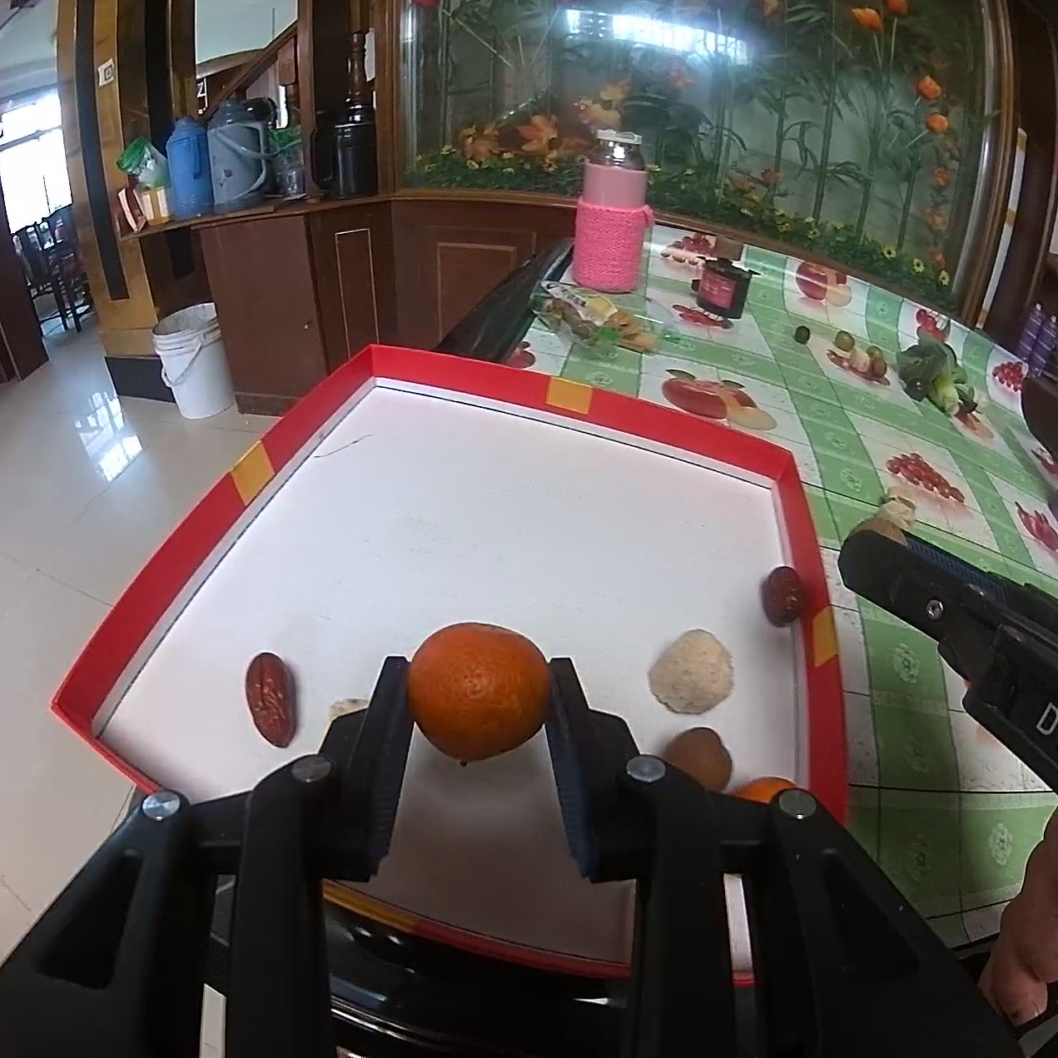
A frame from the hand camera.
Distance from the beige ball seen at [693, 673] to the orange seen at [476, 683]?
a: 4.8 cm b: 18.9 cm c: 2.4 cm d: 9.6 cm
d: 9.6 cm
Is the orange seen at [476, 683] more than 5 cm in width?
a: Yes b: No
b: No
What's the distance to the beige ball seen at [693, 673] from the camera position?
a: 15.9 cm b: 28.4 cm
a: 15.9 cm
